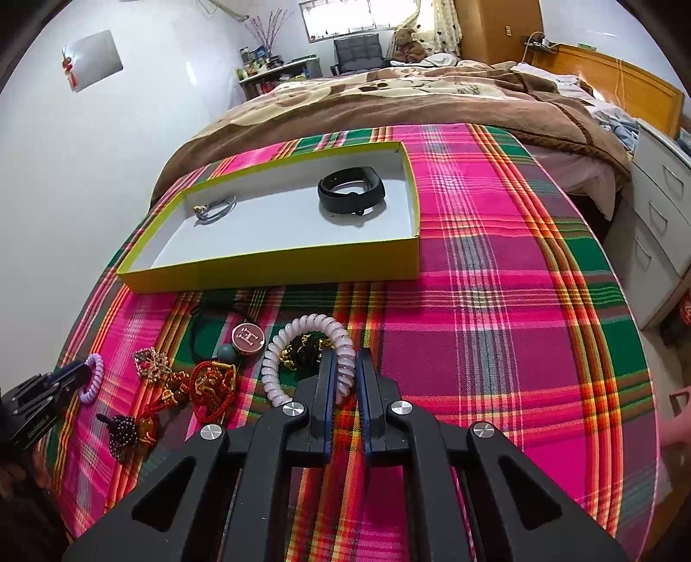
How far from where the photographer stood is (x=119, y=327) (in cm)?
19.5

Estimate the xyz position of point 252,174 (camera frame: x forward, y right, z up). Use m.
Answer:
(0.267, -0.102, 0.130)

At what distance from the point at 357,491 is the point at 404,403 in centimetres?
5.6

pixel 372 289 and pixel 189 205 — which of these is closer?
pixel 372 289

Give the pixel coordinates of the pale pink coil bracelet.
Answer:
[298, 354]

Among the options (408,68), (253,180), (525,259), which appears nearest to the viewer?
(525,259)

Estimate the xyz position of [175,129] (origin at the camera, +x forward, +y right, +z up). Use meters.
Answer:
(1.344, -1.187, 1.134)

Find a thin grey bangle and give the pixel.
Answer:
[215, 207]

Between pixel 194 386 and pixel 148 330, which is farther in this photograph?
pixel 148 330

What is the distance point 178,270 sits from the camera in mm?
174

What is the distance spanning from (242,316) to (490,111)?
78.0cm

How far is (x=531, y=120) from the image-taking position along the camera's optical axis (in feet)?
1.57

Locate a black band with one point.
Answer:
(352, 194)

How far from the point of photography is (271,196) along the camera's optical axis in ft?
0.87

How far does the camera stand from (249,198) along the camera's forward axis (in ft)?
0.90

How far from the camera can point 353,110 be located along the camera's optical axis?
633 mm

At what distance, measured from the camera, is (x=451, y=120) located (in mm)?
538

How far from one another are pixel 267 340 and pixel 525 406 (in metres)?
0.15

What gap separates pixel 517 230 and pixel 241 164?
1.290 feet

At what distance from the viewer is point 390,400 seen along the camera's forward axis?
0.08 m
